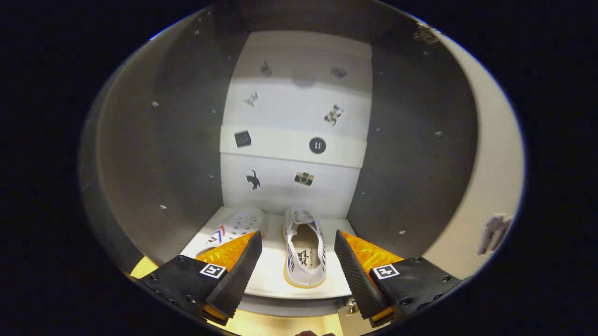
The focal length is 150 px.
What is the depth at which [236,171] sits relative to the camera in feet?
1.13

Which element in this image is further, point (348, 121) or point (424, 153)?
point (348, 121)

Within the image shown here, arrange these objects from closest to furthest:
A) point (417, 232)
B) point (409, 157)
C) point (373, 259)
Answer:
point (373, 259) < point (417, 232) < point (409, 157)

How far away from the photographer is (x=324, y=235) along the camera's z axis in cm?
31.6

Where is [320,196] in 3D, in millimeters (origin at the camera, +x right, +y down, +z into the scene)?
(43, 62, 368)

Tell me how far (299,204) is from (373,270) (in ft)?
1.02

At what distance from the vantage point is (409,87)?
0.526 ft

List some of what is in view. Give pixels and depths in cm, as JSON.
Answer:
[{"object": "white back panel", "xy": [294, 116], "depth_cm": 31.5}, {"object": "open grey shoe cabinet", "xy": [411, 154], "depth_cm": 18.1}, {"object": "tan sole", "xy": [304, 249], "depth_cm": 25.2}]

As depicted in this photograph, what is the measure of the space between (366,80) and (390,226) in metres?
0.38

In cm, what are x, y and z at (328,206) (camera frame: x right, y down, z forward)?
(6.5, 9.3, 37.7)

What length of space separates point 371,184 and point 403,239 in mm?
153

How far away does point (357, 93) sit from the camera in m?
0.30

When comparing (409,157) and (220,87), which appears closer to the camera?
(409,157)

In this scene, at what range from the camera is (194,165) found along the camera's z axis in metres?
0.23

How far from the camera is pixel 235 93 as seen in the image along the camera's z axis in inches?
11.35

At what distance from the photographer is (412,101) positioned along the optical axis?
0.16 metres

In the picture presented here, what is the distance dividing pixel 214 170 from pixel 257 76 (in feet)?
0.91

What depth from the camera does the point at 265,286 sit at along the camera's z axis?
0.519 ft
